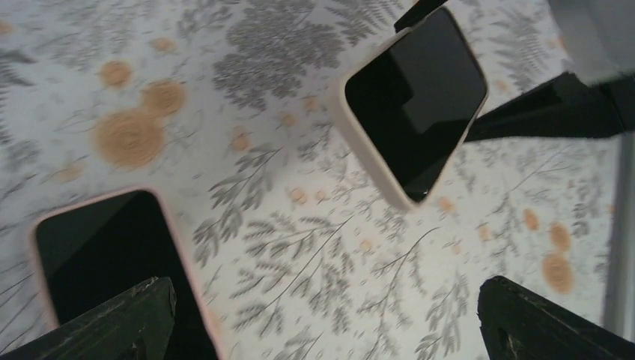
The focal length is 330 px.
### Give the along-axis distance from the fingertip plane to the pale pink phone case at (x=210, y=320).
76 millimeters

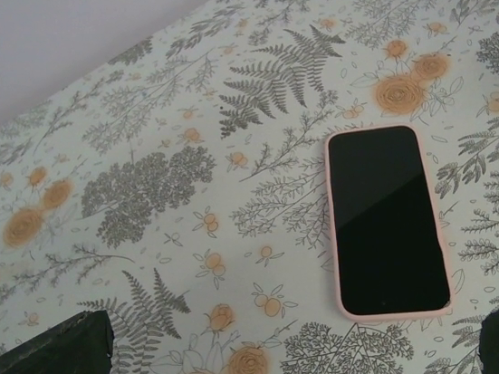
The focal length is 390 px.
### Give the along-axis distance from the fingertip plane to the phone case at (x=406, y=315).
124 millimeters

